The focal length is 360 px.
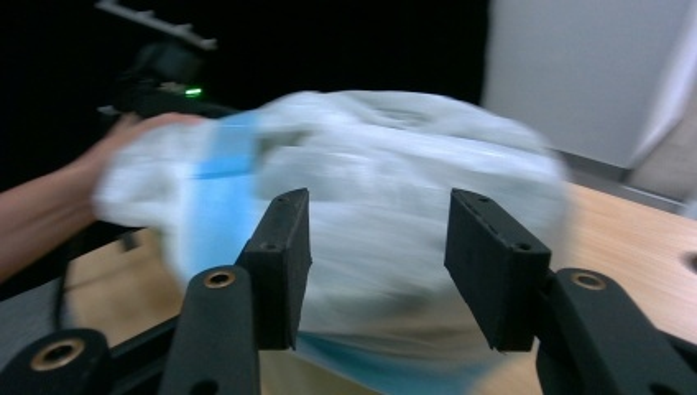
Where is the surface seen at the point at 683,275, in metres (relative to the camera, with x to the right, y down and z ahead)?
(0.342, 0.080, 0.362)

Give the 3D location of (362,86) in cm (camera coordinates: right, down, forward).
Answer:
(7.0, -52.6, 170.5)

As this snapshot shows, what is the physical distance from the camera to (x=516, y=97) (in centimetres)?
178.4

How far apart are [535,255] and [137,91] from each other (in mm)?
359

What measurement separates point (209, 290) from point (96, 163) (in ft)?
1.047

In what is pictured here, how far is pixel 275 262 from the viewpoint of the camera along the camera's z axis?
7.1cm

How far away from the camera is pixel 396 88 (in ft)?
5.539

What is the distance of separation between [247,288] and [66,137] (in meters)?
1.229

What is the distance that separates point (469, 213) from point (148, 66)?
35.4 cm

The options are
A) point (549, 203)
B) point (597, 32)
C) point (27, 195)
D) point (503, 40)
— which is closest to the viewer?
point (549, 203)

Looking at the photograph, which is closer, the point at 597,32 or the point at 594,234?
the point at 594,234

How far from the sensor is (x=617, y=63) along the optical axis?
1.442 metres

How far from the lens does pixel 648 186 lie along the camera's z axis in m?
1.550

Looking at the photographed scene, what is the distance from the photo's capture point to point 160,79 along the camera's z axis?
334mm

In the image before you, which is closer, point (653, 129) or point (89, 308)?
point (89, 308)

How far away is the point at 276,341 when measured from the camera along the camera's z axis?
7.5 cm

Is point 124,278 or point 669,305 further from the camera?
point 124,278

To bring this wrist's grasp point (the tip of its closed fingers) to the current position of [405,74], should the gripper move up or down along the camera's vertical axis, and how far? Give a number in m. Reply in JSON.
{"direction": "up", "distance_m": 0.570}

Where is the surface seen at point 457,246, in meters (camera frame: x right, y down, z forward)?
(0.029, 0.013, 0.095)

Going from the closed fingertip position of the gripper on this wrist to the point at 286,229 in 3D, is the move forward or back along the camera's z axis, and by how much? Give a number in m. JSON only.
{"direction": "back", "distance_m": 0.033}

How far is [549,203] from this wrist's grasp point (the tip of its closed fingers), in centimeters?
9.1

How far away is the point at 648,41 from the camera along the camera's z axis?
135.3 cm

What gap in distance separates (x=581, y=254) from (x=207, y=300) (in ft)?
1.456

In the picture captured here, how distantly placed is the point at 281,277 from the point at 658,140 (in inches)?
94.54

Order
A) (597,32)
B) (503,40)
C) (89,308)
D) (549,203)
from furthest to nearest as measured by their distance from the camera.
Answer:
(503,40)
(597,32)
(89,308)
(549,203)

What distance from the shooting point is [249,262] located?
0.071 metres

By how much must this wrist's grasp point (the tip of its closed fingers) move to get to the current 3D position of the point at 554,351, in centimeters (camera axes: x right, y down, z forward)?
(2.9, 2.2, -4.7)
